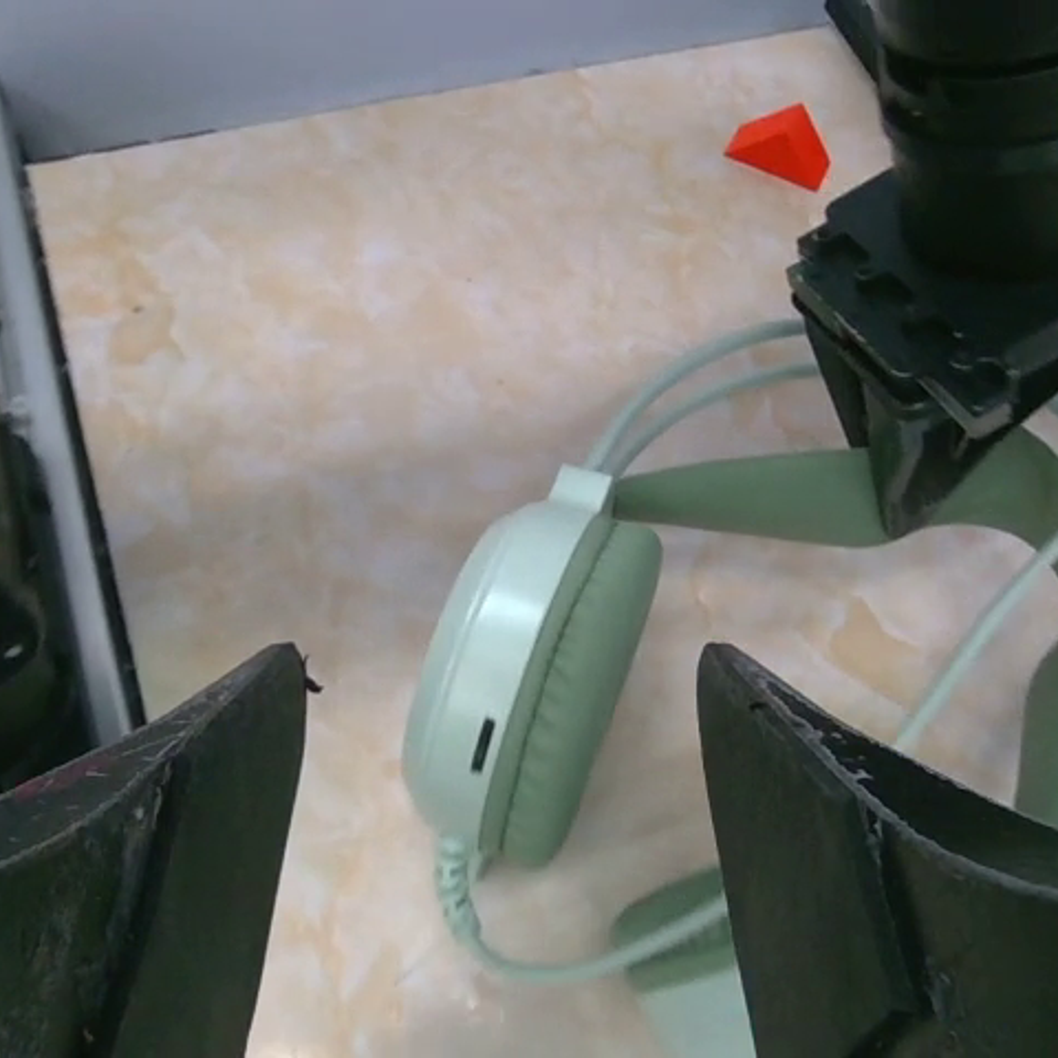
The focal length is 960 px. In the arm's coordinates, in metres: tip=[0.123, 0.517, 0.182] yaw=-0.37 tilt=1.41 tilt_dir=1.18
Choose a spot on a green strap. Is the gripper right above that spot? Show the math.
Green strap: at (783, 497)
Going straight down, the gripper lands at: (464, 825)
Gap right in the picture ≈ 0.091 m
Gap up in the picture ≈ 0.095 m
Picture right, in the arm's axes = (cos(yaw), sin(yaw)) = (cos(-0.37), sin(-0.37)) = (0.932, -0.362)
Picture up, in the arm's axes = (-sin(yaw), cos(yaw)) = (0.362, 0.932)
Move = gap right × picture right + gap up × picture up = 0.091 × (0.932, -0.362) + 0.095 × (0.362, 0.932) = (0.119, 0.056) m
Target = tip + move = (0.123, 0.517) + (0.119, 0.056) = (0.242, 0.573) m
Distance to move = √(0.119² + 0.056²) = 0.132 m
Lined up (within 0.02 m)? 0.132 ≥ 0.02, so no
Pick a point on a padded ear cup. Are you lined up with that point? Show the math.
Padded ear cup: at (587, 638)
Going straight down, the gripper lands at: (464, 825)
Gap right in the picture ≈ 0.028 m
Gap up in the picture ≈ 0.040 m
Picture right, in the arm's axes = (cos(yaw), sin(yaw)) = (cos(-0.37), sin(-0.37)) = (0.932, -0.362)
Picture up, in the arm's axes = (-sin(yaw), cos(yaw)) = (0.362, 0.932)
Move = gap right × picture right + gap up × picture up = 0.028 × (0.932, -0.362) + 0.040 × (0.362, 0.932) = (0.041, 0.027) m
Target = tip + move = (0.123, 0.517) + (0.041, 0.027) = (0.164, 0.544) m
Distance to move = √(0.041² + 0.027²) = 0.049 m
Lined up (within 0.02 m)? 0.049 ≥ 0.02, so no
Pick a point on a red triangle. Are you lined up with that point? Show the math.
Red triangle: at (776, 144)
Going straight down, the gripper lands at: (464, 825)
Gap right in the picture ≈ 0.141 m
Gap up in the picture ≈ 0.331 m
Picture right, in the arm's axes = (cos(yaw), sin(yaw)) = (cos(-0.37), sin(-0.37)) = (0.932, -0.362)
Picture up, in the arm's axes = (-sin(yaw), cos(yaw)) = (0.362, 0.932)
Move = gap right × picture right + gap up × picture up = 0.141 × (0.932, -0.362) + 0.331 × (0.362, 0.932) = (0.251, 0.257) m
Target = tip + move = (0.123, 0.517) + (0.251, 0.257) = (0.374, 0.774) m
Distance to move = √(0.251² + 0.257²) = 0.359 m
Lined up (within 0.02 m)? 0.359 ≥ 0.02, so no
